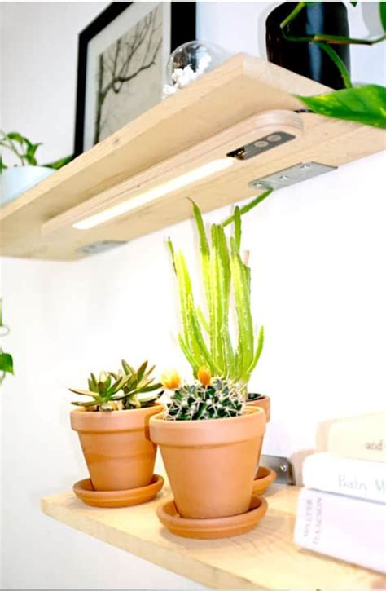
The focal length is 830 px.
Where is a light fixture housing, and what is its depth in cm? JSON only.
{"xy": [181, 171], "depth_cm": 91.2}
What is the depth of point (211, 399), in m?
0.817
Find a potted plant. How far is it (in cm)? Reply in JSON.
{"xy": [218, 306], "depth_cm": 93.9}
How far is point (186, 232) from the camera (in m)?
1.185
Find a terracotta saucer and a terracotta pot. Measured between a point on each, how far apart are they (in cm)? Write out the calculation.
Terracotta saucer: pixel (212, 524), depth ≈ 79.0 cm
Terracotta pot: pixel (210, 461), depth ≈ 79.3 cm
Difference across the image ≈ 5.9 cm
Depth difference = 79.3 - 79.0 = 0.3 cm
Total distance = sqrt(difference across the image^2 + depth difference^2) = sqrt(5.9^2 + 0.3^2) = 5.9 cm
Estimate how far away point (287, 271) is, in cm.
101.3
